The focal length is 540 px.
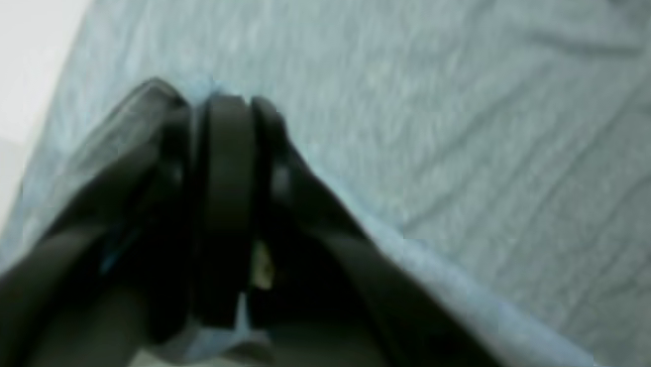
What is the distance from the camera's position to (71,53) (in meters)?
0.19

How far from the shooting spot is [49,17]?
0.19 metres

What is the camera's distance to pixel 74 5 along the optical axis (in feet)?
0.65

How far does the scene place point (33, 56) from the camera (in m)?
0.19

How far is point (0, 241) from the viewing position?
0.18 metres

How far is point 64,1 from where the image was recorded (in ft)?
0.65

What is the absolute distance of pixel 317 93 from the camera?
256 millimetres

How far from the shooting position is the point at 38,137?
0.19 meters
